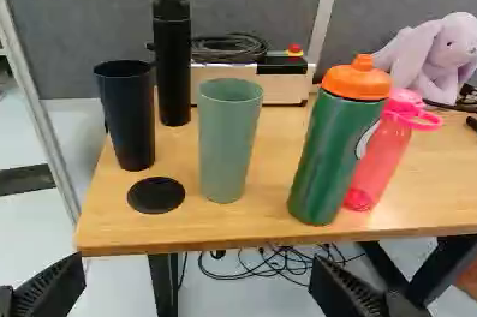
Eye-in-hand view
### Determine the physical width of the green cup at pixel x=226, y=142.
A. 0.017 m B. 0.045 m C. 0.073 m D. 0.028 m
C

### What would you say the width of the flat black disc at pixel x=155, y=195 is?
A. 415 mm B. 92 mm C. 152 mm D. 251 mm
B

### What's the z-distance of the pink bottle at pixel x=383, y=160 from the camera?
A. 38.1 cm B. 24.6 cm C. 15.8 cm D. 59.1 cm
A

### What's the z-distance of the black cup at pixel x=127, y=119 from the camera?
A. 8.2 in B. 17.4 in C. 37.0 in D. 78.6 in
B

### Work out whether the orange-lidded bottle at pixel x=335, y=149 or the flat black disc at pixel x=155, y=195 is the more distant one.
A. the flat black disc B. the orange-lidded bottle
A

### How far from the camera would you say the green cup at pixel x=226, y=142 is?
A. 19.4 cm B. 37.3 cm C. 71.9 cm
B

